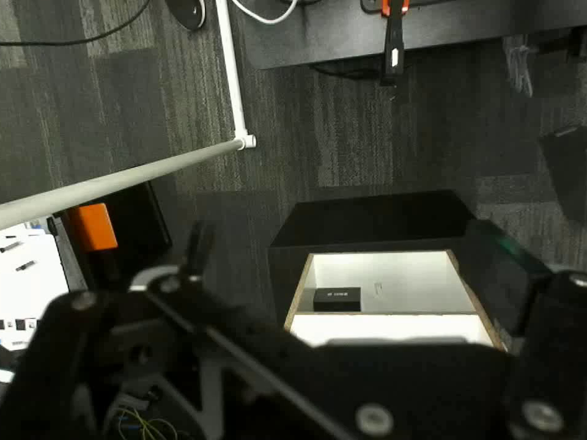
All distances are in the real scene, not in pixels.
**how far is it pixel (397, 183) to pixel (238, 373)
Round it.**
125 cm.

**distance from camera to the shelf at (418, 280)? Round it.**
93 cm.

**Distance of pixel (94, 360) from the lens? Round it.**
9 cm.

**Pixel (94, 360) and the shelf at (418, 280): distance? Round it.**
90 cm.

